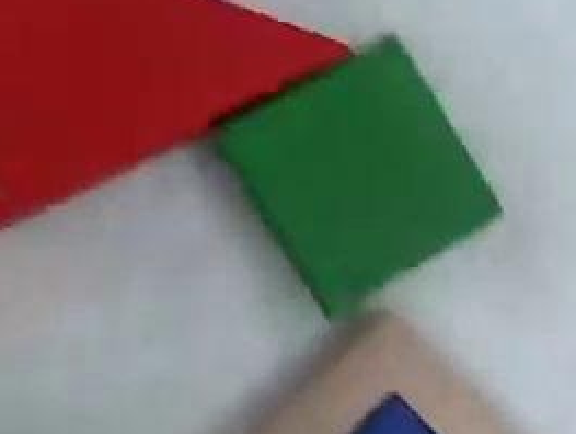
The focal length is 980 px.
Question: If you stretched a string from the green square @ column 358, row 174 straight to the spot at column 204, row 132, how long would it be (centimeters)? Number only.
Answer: 2.8

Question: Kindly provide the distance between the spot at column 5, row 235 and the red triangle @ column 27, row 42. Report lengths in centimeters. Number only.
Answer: 3.2

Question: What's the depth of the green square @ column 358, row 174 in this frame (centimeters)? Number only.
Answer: 16.8

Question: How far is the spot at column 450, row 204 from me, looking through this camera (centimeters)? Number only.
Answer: 16.7

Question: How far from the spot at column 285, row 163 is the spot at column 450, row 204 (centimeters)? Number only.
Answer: 2.8

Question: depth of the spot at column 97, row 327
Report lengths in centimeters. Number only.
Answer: 17.7

